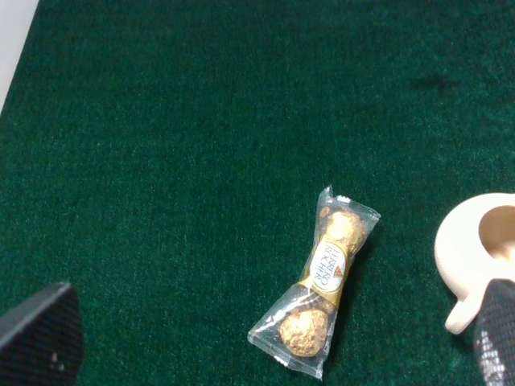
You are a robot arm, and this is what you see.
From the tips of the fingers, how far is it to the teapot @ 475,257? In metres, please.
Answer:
0.245
